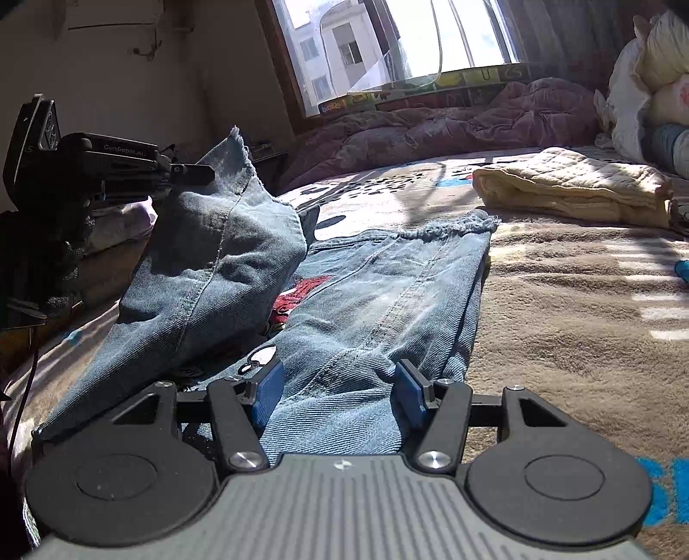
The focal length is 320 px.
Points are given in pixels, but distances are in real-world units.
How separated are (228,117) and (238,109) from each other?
0.11 m

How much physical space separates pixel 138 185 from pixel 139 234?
34.4 cm

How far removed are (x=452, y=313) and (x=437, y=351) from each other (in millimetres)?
33

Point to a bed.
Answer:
[581,302]

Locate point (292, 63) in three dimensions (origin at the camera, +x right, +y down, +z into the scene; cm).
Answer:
(-29.8, -142.1, 162.0)

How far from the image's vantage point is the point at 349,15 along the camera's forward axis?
1.36 metres

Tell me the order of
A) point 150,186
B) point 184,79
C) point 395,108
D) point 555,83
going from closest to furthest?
point 150,186, point 555,83, point 395,108, point 184,79

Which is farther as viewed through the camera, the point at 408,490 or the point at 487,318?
the point at 487,318

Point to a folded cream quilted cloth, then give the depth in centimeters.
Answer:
(572, 186), 28.5 centimeters

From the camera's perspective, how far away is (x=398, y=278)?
0.788 feet

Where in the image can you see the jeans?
(387, 292)

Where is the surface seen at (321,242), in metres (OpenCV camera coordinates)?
(-0.022, -0.060, 0.392)

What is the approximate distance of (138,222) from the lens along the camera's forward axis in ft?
1.60

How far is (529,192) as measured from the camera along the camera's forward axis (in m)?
0.33

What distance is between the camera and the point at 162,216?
0.21m

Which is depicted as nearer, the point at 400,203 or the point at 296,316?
the point at 296,316

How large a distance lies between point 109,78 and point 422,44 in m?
1.90

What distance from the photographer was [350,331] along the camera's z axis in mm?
186

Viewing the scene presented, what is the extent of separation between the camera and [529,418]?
73mm

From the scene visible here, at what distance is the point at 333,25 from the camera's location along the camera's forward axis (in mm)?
1426
